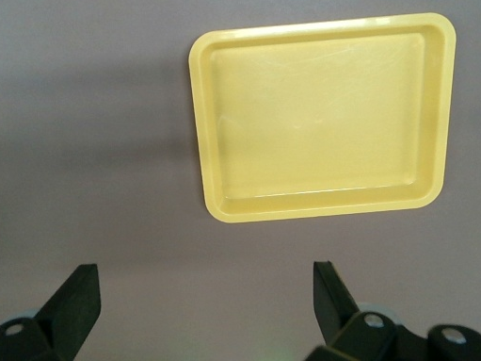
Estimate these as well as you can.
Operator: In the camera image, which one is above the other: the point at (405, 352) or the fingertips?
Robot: the fingertips
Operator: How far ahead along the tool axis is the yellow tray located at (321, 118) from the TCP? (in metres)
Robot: around 0.346m
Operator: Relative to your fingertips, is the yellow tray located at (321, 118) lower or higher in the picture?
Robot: higher
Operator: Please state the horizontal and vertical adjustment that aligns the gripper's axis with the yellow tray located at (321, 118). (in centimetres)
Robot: right: 13.9cm and up: 4.5cm
